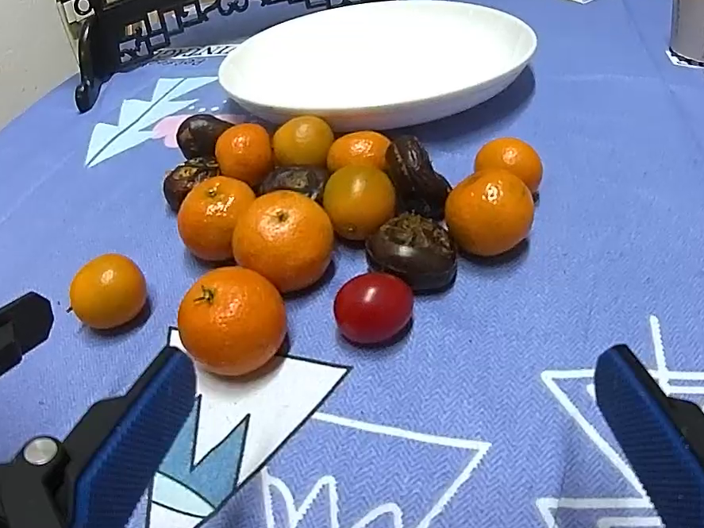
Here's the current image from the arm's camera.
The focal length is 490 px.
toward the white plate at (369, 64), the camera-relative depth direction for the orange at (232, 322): farther
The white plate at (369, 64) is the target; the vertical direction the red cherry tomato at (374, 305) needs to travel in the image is up.
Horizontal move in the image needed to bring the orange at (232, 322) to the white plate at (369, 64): right.
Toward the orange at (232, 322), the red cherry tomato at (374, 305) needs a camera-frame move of 2.0 inches left, 0.2 inches down and 0.6 inches back.
